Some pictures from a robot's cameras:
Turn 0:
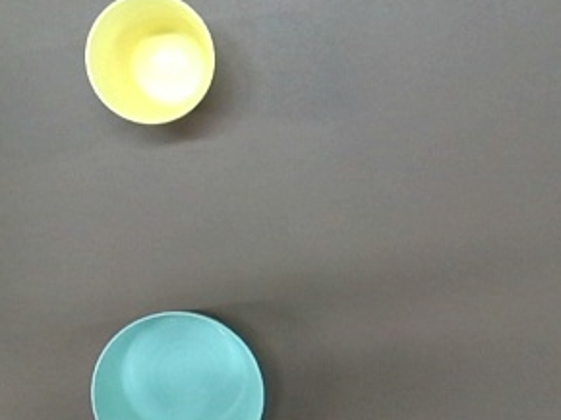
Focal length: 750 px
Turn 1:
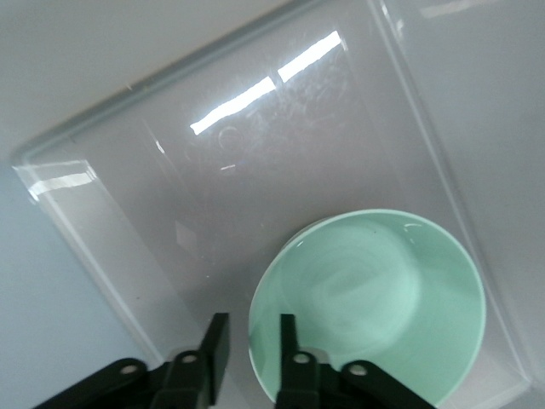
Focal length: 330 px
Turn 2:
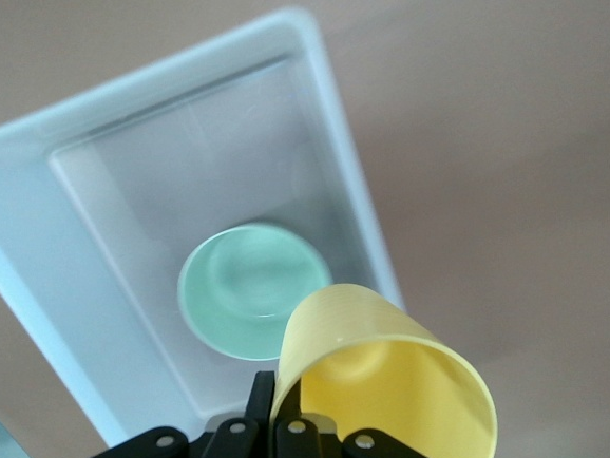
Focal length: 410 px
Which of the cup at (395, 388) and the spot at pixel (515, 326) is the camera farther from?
I think the spot at pixel (515, 326).
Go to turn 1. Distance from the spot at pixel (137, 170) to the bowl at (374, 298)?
The distance is about 16.0 cm.
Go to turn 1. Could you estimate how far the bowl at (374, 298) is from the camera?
I'd say 20.5 cm.
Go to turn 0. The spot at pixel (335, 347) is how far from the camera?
It's 55.4 cm away.
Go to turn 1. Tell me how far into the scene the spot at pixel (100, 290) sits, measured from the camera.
I'd estimate 19.0 cm.
